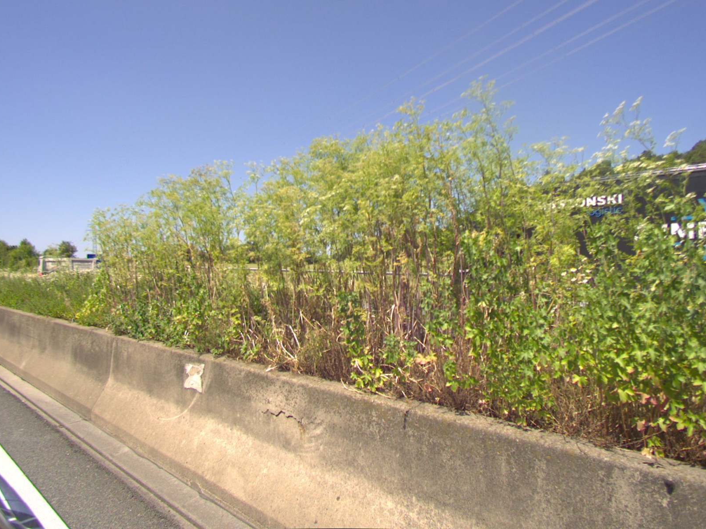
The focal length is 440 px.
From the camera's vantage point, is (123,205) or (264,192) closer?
(264,192)

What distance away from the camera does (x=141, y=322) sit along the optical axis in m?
4.55

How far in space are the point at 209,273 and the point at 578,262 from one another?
323 centimetres

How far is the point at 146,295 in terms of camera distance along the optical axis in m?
5.06

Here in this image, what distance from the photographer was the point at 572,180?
2.74 m

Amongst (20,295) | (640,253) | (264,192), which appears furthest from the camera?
(20,295)

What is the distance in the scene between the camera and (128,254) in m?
5.26

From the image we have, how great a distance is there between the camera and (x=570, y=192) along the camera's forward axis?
2.38 m

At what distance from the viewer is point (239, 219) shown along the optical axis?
11.5 feet

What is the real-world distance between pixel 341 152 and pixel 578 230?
6.96 feet

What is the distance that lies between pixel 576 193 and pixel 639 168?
0.31m

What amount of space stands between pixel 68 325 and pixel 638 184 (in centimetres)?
616

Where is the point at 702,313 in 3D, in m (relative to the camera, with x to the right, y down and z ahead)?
(1.30, 0.18, 1.67)

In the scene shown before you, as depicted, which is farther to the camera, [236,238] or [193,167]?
[193,167]

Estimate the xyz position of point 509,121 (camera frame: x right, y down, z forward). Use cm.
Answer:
(82, -72, 232)

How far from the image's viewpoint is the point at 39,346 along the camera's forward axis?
245 inches

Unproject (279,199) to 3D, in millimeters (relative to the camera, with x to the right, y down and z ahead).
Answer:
(-577, -492, 3444)

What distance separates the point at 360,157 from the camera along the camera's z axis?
366 centimetres

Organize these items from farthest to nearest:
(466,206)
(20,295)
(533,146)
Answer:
(20,295)
(466,206)
(533,146)

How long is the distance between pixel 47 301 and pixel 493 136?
22.6 feet

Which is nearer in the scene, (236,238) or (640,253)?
(640,253)

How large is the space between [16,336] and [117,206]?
158 inches

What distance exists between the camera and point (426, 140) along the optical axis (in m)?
3.05
